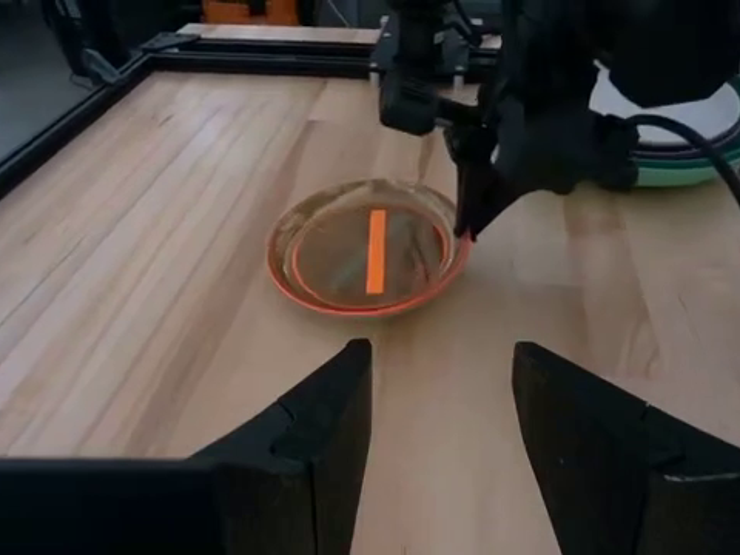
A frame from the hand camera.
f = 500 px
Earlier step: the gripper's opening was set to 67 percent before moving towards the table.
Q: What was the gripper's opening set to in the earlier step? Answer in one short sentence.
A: The gripper's opening was set to 67 percent.
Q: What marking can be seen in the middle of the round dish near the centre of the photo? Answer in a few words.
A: A straight orange stripe
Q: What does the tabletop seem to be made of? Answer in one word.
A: Wood
Q: What's the camera's distance to the pink plate at [412, 278] (cm)? Round it. Write numbers in words.
A: Thirty-seven centimetres.
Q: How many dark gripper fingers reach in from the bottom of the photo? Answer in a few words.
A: Two gripper fingers
